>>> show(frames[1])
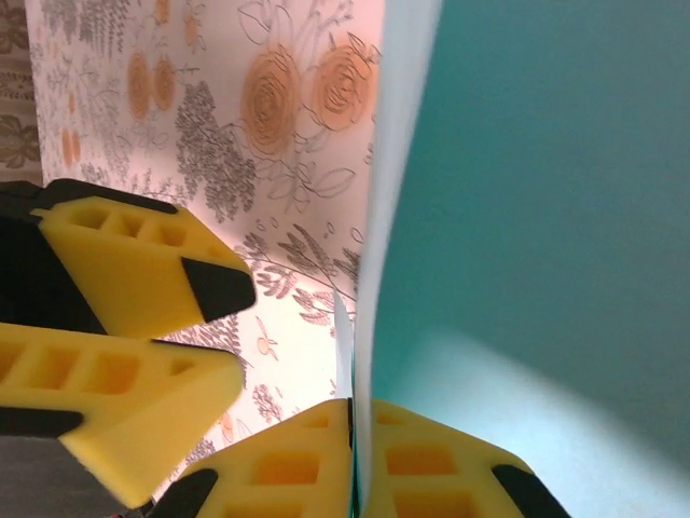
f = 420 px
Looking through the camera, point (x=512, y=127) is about 9.8 cm away.
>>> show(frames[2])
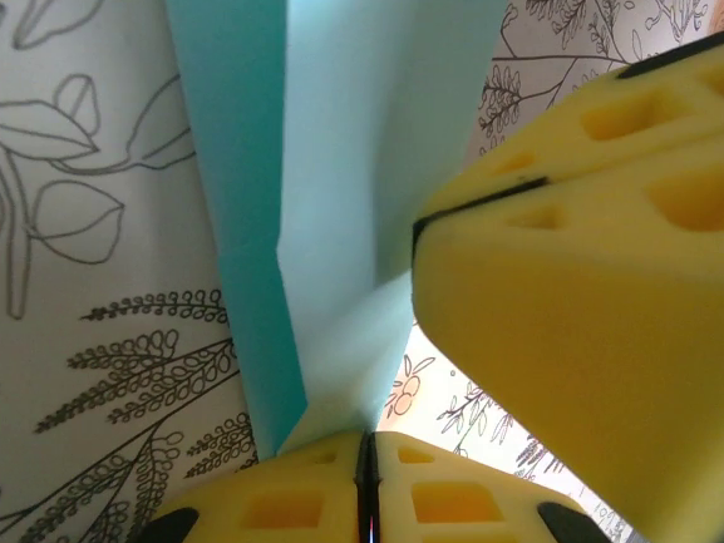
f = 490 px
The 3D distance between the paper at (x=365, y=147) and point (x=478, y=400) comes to 8.3 cm.
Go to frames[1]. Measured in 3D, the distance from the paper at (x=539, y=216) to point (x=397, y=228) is 4.2 cm.
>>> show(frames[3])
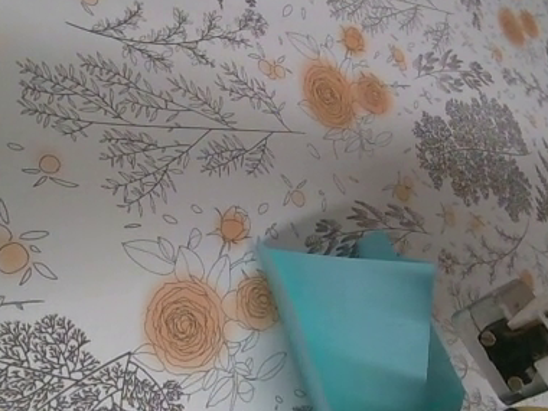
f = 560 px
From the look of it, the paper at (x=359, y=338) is 28.3 cm from the camera.
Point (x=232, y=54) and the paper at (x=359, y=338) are 16.5 cm apart.
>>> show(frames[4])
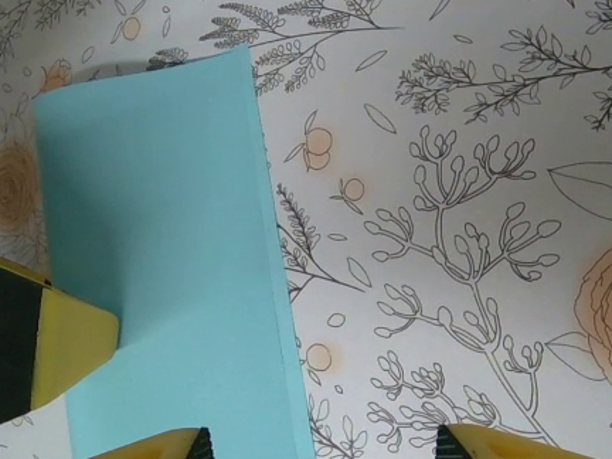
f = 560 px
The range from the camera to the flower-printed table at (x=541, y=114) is 14.7 cm.
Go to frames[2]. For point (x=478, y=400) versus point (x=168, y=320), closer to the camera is point (x=168, y=320).
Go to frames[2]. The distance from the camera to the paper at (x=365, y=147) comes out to 6.2 cm.
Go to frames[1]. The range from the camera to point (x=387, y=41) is 12.1 cm.
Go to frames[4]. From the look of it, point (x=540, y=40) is 14.8 cm from the camera.
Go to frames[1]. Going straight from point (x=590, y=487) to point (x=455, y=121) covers 9.3 cm.
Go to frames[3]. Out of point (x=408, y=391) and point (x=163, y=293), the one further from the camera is point (x=408, y=391).
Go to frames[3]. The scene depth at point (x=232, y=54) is 30.9 cm.
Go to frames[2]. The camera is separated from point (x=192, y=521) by 6.1 cm.
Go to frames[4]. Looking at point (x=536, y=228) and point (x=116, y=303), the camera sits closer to point (x=536, y=228).
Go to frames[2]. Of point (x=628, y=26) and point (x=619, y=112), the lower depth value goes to point (x=619, y=112).
